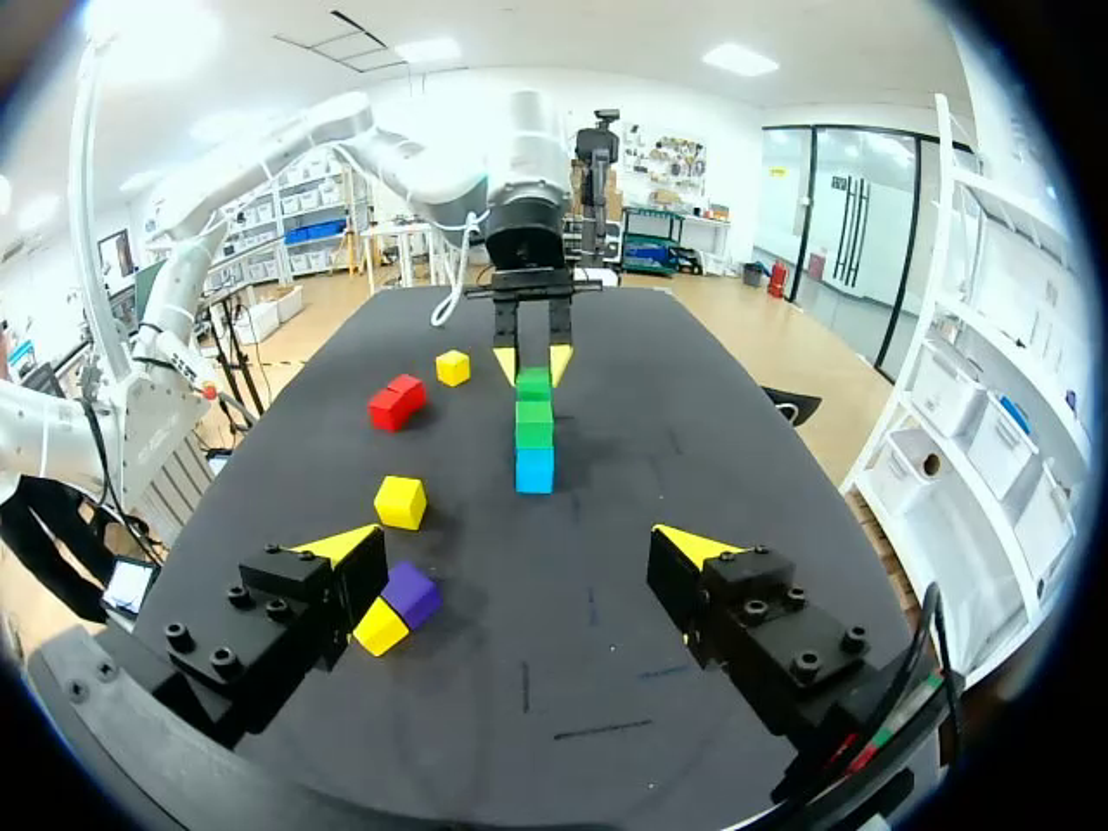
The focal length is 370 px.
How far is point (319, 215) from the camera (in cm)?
370.5
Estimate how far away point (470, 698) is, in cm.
16.2
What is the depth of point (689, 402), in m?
0.42
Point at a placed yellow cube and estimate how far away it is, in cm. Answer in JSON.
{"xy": [378, 631], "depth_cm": 17.0}
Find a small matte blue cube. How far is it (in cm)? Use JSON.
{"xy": [532, 463], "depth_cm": 29.5}
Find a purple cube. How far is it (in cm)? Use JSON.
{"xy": [412, 596], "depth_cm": 19.2}
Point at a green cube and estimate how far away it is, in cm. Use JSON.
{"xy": [532, 414], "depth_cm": 30.1}
